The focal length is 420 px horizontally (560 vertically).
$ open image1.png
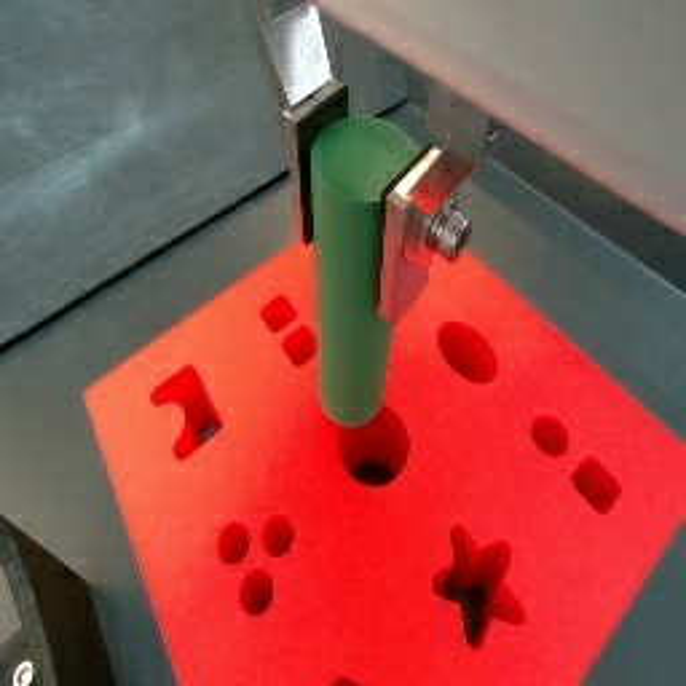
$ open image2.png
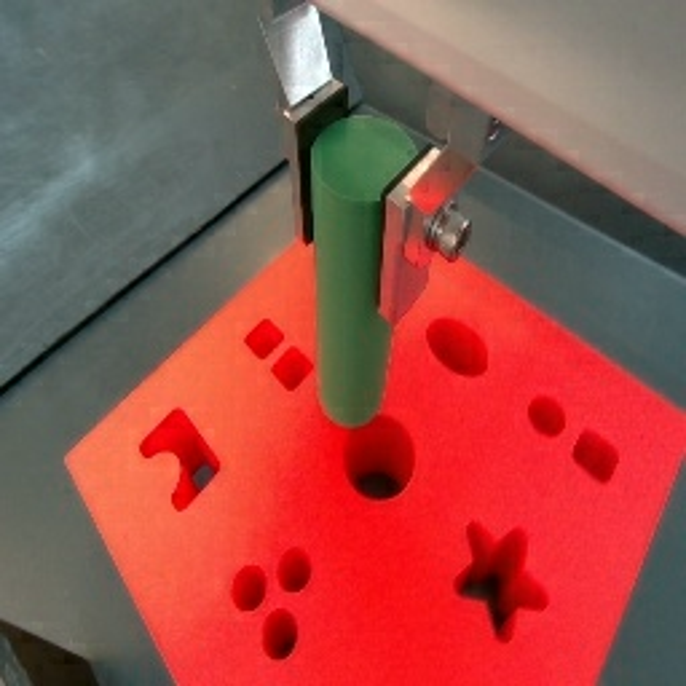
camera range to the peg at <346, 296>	6 inches
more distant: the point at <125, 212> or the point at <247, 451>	the point at <125, 212>
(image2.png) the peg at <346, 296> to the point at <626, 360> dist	10 inches
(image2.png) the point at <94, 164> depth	13 inches
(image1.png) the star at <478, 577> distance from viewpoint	8 inches
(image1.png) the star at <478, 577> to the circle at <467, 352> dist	4 inches
